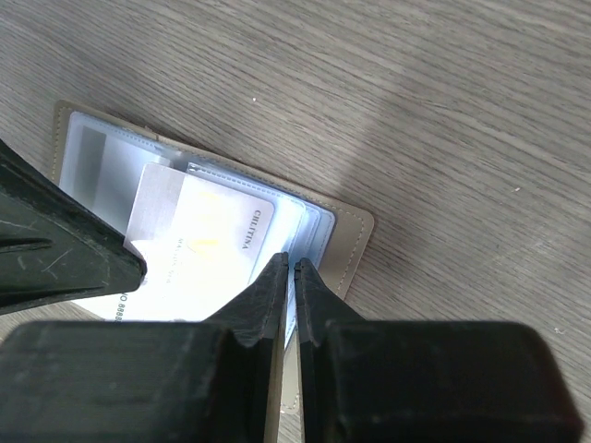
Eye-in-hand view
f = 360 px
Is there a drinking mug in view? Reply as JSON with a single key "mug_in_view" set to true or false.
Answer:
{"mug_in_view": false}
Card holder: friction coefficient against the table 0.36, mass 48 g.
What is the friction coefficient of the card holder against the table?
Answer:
The card holder's friction coefficient against the table is 0.36.
Pixel (436,167) is how far from pixel (105,77)? [metres] Tell me briefly.
Answer:
Close to 0.159 metres.
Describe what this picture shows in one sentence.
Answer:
Dark gripper parts are in front of an open tan card holder with clear plastic sleeves and a whitish card, lying on a wood-grain surface.
Pixel (352,46) and the whitish credit card at (212,235): distance? [metres] Tell me briefly.
Answer:
About 0.093 metres apart.
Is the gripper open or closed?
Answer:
The gripper looks closed, with its two tips nearly touching.
